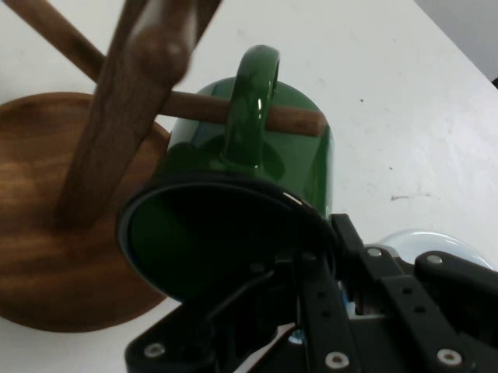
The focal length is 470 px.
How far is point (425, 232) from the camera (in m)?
0.287
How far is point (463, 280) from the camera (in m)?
0.136
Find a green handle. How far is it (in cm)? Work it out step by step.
Location: (254, 85)
Edges: (230, 101), (268, 108)
Apparent size = sqrt((268 - 230)**2 + (108 - 101)**2) = 39 px
Actual size ~ 1.3 cm
Depth = focal length * actual size / apparent size = 470 * 1.3 / 39 = 15.7 cm
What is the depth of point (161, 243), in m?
0.209
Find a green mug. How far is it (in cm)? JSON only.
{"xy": [208, 223], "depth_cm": 22.0}
